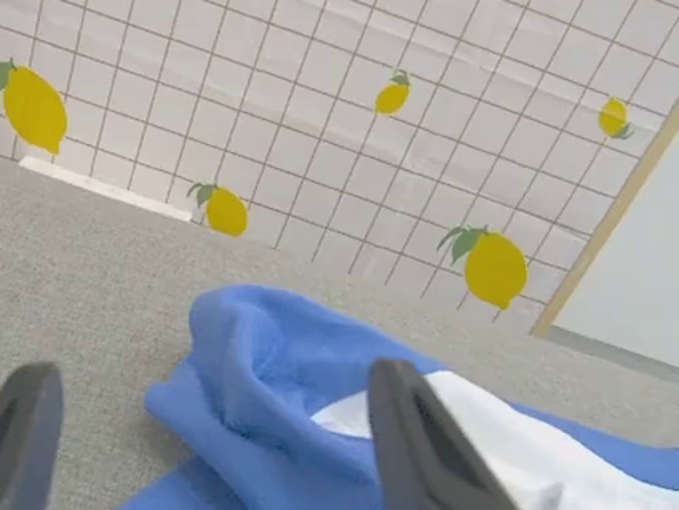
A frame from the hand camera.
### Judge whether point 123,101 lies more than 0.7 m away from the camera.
yes

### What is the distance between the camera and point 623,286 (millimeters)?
Looks like 1210 mm.

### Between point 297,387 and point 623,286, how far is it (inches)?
It's about 40.1 in.

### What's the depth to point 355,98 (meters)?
That's 0.901 m.

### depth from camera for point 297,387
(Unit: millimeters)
Estimated at 278 mm.

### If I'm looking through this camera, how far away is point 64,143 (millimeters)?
Looks like 907 mm.

